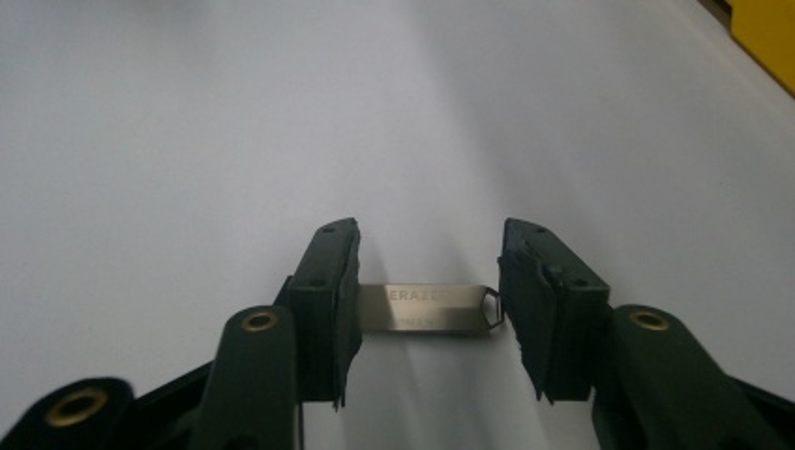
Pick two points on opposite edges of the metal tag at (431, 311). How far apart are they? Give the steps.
Physical span ~ 1.1 cm
Edges: (431, 285), (431, 332)
Apparent span = 332 - 285 = 47 px
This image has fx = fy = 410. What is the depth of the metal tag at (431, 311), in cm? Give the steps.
Depth = focal length * physical span / apparent span = 410 * 1.1 / 47 = 9.6 cm
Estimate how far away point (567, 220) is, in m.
0.13
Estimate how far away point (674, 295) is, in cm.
11.7
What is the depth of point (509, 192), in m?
0.13
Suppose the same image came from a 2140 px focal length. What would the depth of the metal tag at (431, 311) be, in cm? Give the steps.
Depth = focal length * physical span / apparent span = 2140 * 1.1 / 47 = 50.1 cm
